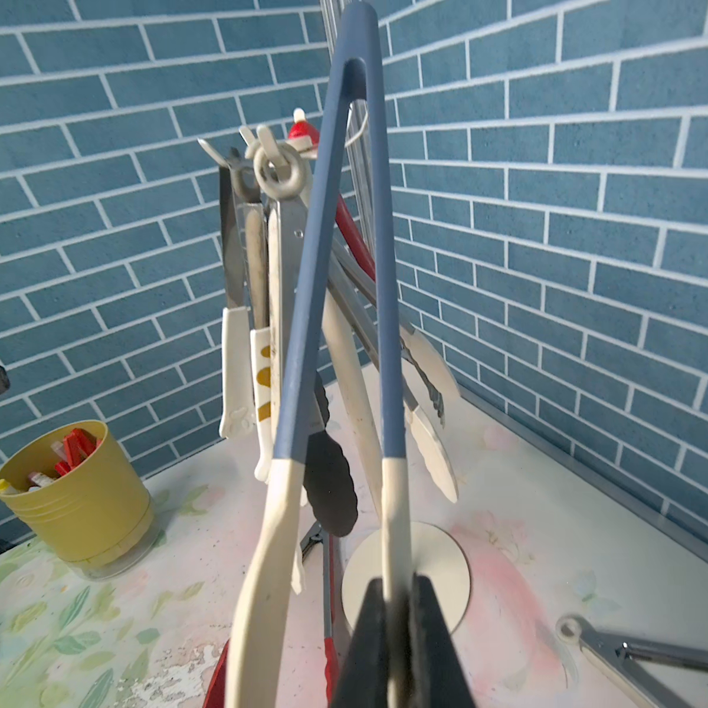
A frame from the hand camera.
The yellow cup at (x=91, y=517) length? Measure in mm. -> around 186 millimeters
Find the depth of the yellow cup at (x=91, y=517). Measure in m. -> around 0.464 meters
